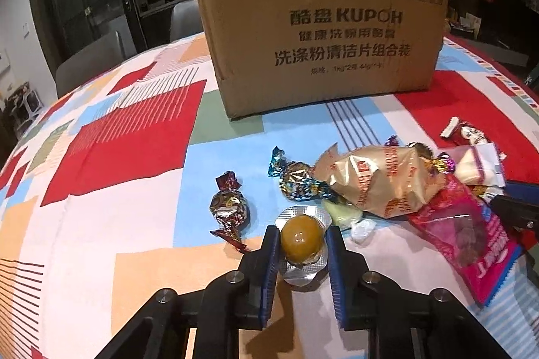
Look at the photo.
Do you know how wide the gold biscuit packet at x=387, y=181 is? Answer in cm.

4.0 cm

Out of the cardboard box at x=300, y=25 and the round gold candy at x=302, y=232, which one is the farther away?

the cardboard box

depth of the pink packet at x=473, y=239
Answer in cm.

10.6 cm

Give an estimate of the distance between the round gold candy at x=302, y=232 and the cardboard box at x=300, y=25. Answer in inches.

6.0 in

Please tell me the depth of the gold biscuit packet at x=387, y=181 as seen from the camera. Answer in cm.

12.0 cm

